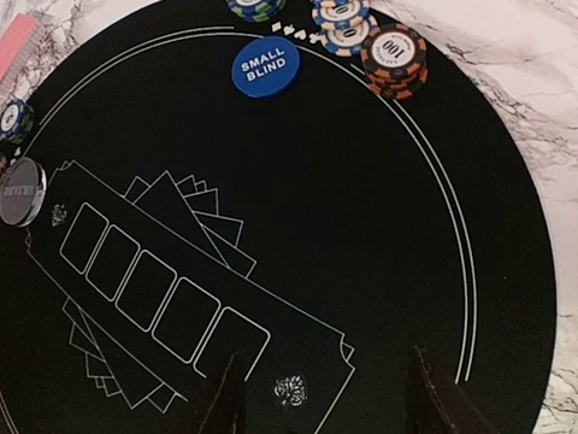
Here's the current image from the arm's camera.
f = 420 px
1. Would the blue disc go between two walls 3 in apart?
Yes
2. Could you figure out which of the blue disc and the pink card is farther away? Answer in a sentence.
When the blue disc and the pink card are compared by camera distance, the farther is the pink card.
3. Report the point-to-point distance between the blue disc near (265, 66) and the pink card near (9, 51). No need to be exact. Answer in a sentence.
Taking depth into account, the blue disc and the pink card are 12 in apart.
